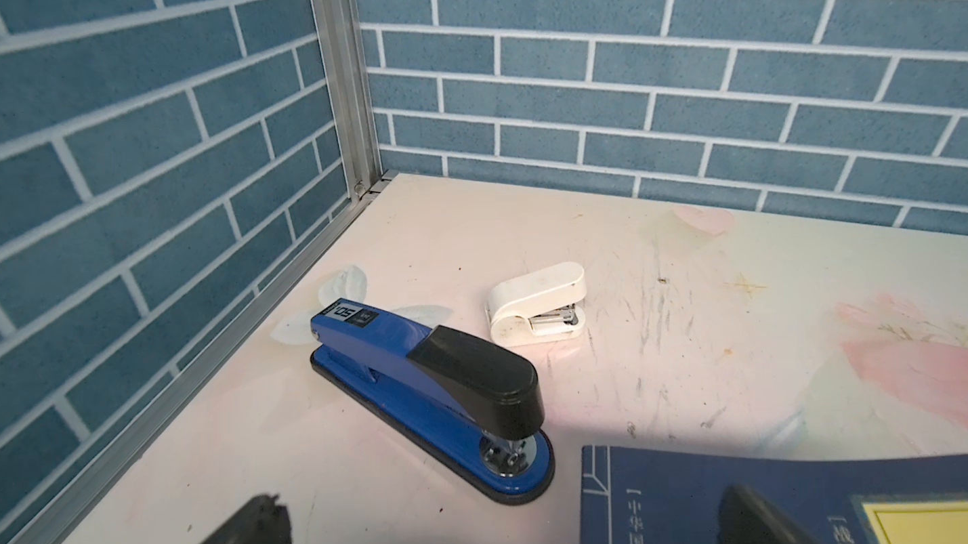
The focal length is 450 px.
> In gripper-forward terms, how far away is the small white stapler at (535,304) from the tips?
a) 170 mm
b) 22 mm
c) 86 mm
d) 44 mm
a
> Is the blue stapler at (430,389) on the gripper's right or left side?
a) left
b) right
a
> Relative to my gripper, is the small white stapler at (535,304) on the left or the right?
a) left
b) right
b
> would 50 mm of forward travel leave the gripper short of the blue stapler at (430,389)
a) Yes
b) No
a
